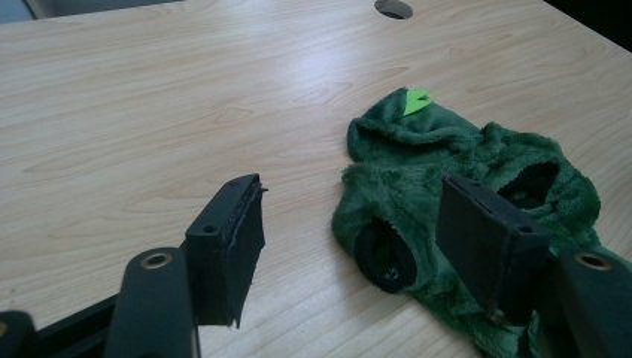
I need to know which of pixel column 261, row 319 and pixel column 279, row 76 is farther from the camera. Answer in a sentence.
Of pixel column 261, row 319 and pixel column 279, row 76, the one with the larger depth is pixel column 279, row 76.
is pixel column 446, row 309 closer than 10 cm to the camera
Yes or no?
No
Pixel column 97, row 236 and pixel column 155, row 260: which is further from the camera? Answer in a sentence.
Looking at pixel column 97, row 236 and pixel column 155, row 260, the one further back is pixel column 97, row 236.
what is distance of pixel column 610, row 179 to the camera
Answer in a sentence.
Pixel column 610, row 179 lies at roughly 27.1 cm from the camera.
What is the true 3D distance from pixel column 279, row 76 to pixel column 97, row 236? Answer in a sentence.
In the real scene, pixel column 279, row 76 and pixel column 97, row 236 are separated by 19.1 cm, point to point.
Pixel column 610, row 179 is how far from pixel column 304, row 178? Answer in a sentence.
The vector from pixel column 304, row 178 to pixel column 610, row 179 has a length of 26.0 cm.
